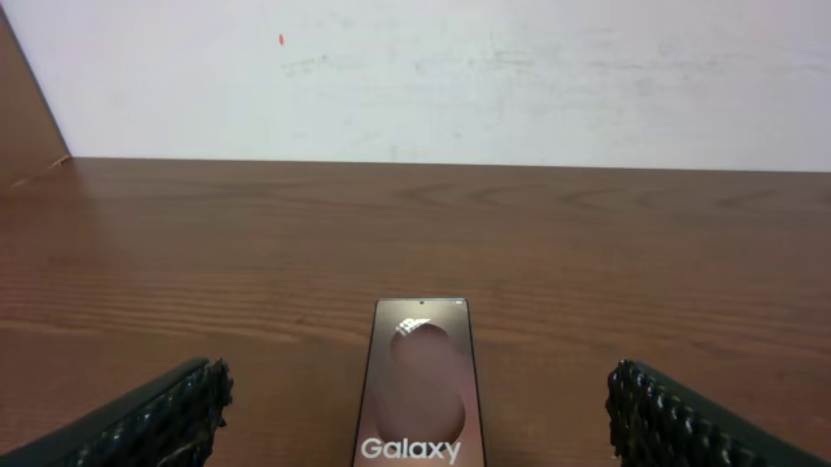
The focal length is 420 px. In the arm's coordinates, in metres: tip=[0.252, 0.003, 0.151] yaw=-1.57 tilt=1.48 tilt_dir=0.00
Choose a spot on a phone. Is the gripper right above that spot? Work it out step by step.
Phone: pixel (420, 417)
Going straight down, the gripper lands: below the image
Error right in the image: about 0.003 m
Error up in the image: about 0.098 m
Image right, in the arm's axes = (cos(yaw), sin(yaw)) = (cos(-1.57), sin(-1.57)) = (0.001, -1.000)
Image up, in the arm's axes = (-sin(yaw), cos(yaw)) = (1.000, 0.001)
Move = error right * image right + error up * image up = 0.003 * (0.001, -1.000) + 0.098 * (1.000, 0.001) = (0.098, -0.003) m
New position = tip + move = (0.252, 0.003) + (0.098, -0.003) = (0.350, 0.000) m
Length of the move = sqrt(0.098^2 + (-0.003)^2) = 0.098 m
Lined up (within 0.02 m)? 0.098 >= 0.02, so no
